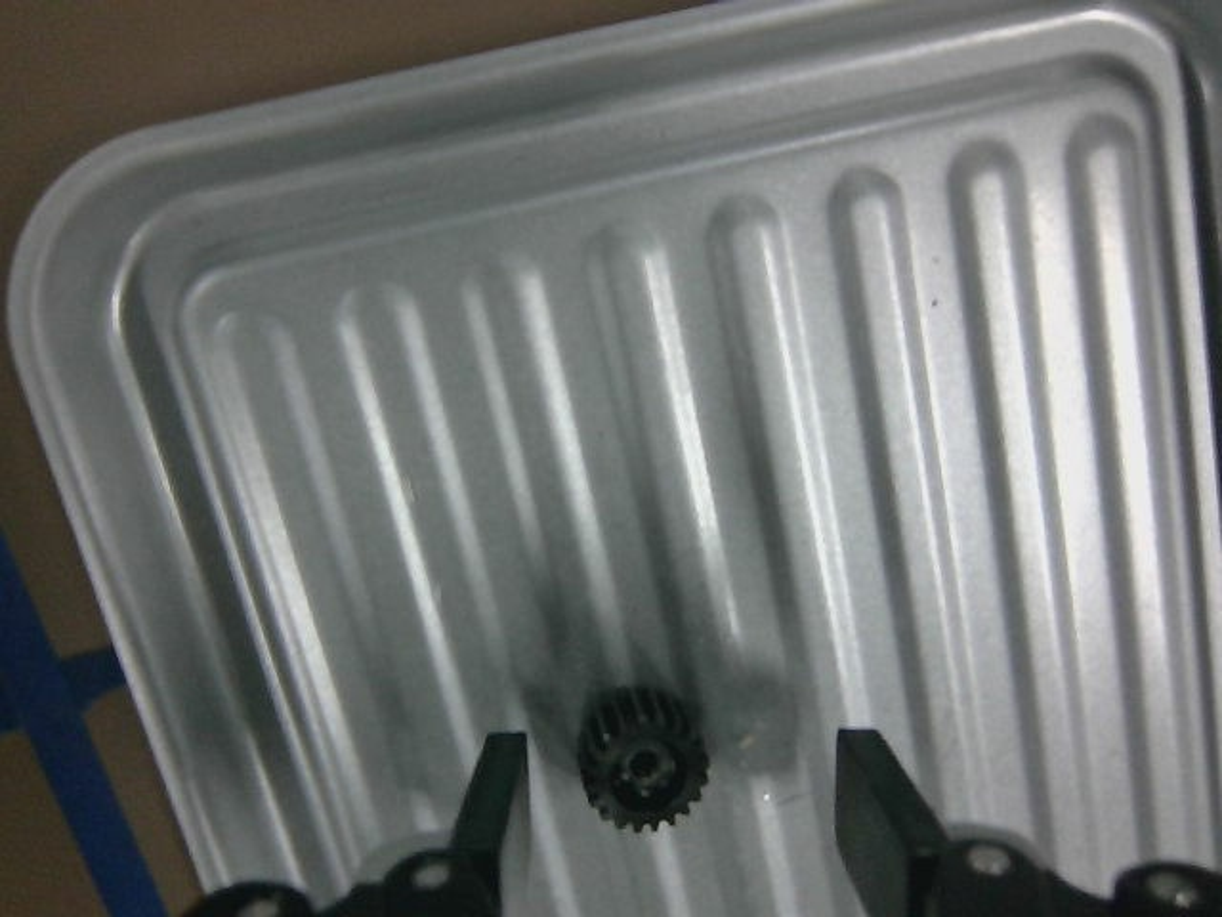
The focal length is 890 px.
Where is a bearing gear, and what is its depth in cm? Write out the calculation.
Location: (642, 759)
Edges: (627, 688), (657, 826)
Apparent size = sqrt((657 - 627)^2 + (826 - 688)^2) = 141 px
Actual size: about 2.3 cm
Depth = focal length * actual size / apparent size = 890 * 2.3 / 141 = 14.5 cm
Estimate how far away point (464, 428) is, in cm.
14.7
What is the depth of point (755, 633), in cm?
15.8
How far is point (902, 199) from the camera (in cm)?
14.6
